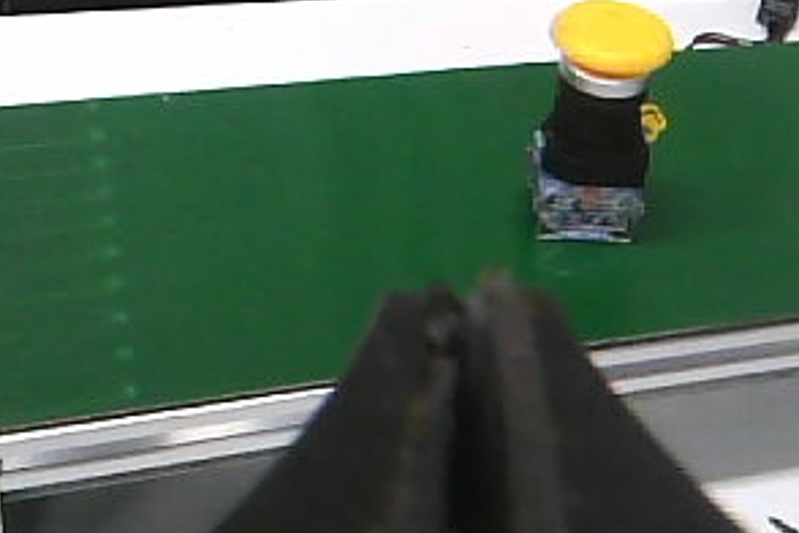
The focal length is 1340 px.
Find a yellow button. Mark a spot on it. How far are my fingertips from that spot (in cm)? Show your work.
Where the fingertips would meet: pixel (456, 458), depth ≈ 11.6 cm
Yellow button: pixel (612, 39), depth ≈ 41.6 cm
Ahead = object depth - fingertip depth = 41.6 - 11.6 = 30.0 cm
Right of the fingertips ≈ 4.7 cm
Down from the fingertips ≈ -4.5 cm
Total distance = sqrt(ahead^2 + right^2 + down^2) = sqrt(30.0^2 + 4.7^2 + (-4.5)^2) = 30.7 cm
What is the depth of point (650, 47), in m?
0.413
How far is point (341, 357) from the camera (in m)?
0.388
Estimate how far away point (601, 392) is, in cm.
9.3
